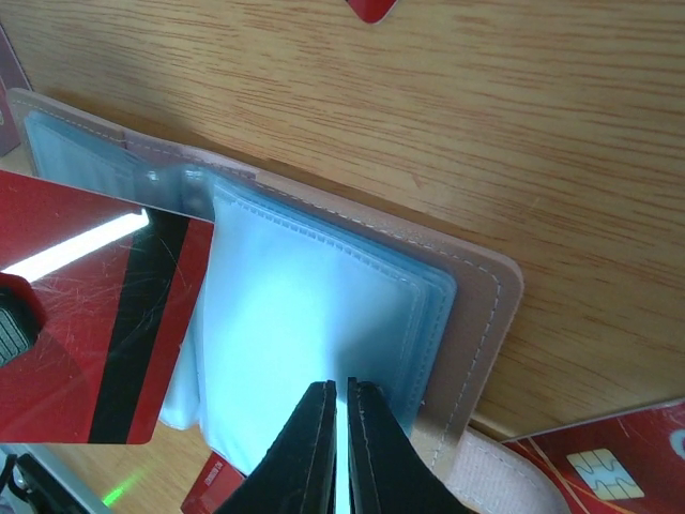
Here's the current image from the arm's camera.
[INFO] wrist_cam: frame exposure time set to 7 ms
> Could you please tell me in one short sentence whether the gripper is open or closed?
The gripper looks almost closed, with only a narrow gap between its fingers.
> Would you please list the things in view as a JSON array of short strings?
["light blue wallet-like item", "brownish-pink stitched item", "red card with black stripe", "red card with chip", "other partly visible red items", "dark gripper fingers", "wood-grain surface"]
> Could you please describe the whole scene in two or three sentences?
A light blue, wallet-like item with stitched edges lies on a wood-grain surface, with a larger brownish-pink stitched piece beneath it. Several red cards are around it, including one with a black stripe on the left and one with a chip at the lower right. Two dark gripper fingers reach in from the bottom of the view.
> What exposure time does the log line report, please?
7 ms
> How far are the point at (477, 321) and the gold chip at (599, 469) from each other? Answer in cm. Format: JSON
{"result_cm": 3.6}
